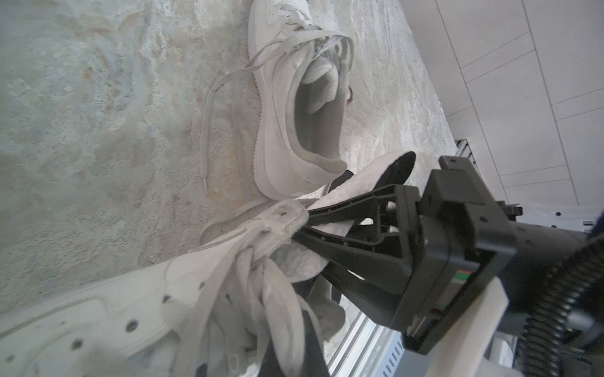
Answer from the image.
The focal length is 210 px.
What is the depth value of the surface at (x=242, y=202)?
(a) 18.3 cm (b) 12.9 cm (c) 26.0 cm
c
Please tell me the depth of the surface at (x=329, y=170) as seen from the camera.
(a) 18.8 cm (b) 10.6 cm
a
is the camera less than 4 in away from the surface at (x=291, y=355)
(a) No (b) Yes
b
